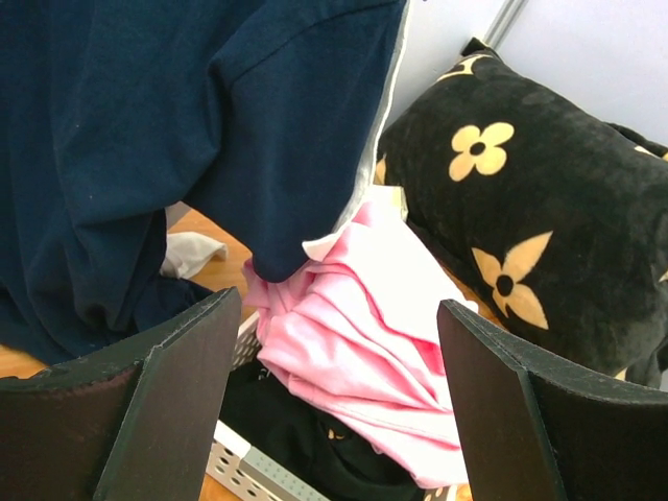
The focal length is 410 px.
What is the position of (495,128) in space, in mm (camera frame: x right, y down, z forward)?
(249, -202, 653)

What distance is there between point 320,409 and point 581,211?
46.2 centimetres

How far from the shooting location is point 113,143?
0.223 meters

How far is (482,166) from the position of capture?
0.640m

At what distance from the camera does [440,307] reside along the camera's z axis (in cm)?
14.8

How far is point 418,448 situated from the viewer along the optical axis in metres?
0.278

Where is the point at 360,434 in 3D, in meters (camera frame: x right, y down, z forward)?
(0.014, 0.123, 0.278)

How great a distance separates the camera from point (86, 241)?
0.792 feet

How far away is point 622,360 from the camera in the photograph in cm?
53.5

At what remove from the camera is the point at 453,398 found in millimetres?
128

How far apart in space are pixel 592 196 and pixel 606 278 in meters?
0.112

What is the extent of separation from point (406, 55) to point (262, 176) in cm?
72.5

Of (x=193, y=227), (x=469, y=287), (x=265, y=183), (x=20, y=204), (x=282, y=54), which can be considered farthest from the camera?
(x=469, y=287)

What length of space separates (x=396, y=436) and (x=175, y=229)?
1.254ft

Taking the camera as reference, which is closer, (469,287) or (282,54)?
(282,54)

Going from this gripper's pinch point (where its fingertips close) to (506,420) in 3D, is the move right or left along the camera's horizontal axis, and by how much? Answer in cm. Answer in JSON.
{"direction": "right", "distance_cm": 3.7}

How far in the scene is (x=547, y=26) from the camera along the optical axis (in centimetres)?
81.4

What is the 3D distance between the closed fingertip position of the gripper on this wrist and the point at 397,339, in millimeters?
135

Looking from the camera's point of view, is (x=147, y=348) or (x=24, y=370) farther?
(x=24, y=370)

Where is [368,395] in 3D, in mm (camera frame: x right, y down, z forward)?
(19, 92, 268)

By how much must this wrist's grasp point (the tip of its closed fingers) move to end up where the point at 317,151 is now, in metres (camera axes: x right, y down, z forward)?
(-0.012, -0.076, 0.081)

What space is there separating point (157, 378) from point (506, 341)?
8.0 centimetres

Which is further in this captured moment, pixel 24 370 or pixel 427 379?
pixel 24 370

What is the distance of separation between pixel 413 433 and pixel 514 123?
1.774ft

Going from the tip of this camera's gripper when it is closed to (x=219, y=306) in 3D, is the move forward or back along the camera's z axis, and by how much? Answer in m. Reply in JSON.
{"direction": "back", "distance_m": 0.023}

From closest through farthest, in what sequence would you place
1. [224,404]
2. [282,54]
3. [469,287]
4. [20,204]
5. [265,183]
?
[282,54]
[265,183]
[20,204]
[224,404]
[469,287]

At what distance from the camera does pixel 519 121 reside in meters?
0.643
